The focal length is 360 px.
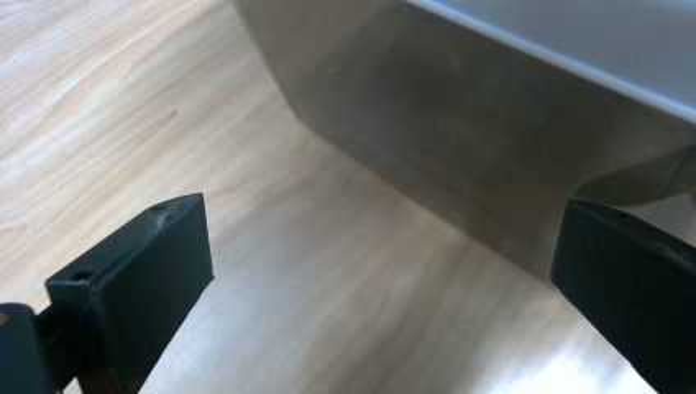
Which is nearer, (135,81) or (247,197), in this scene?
(247,197)

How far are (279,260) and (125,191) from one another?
0.091m

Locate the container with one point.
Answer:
[458,105]

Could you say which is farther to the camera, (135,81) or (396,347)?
(135,81)

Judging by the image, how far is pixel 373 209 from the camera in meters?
0.167

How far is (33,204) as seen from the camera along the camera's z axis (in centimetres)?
18.1

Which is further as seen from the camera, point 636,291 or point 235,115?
point 235,115

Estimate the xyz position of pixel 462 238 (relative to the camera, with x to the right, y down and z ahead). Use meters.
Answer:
(0.051, 0.018, 0.158)

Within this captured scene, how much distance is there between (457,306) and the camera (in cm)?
14.6

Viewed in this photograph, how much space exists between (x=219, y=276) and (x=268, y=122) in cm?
8.5

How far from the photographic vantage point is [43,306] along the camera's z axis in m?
0.158

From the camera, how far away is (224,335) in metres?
0.147

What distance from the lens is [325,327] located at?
0.146 meters

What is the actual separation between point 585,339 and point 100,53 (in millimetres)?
304

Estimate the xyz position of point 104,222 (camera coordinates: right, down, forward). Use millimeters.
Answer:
(-120, 12, 174)

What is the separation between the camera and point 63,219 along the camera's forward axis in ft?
0.578

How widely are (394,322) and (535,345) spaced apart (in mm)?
55

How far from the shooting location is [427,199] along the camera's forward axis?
0.531ft
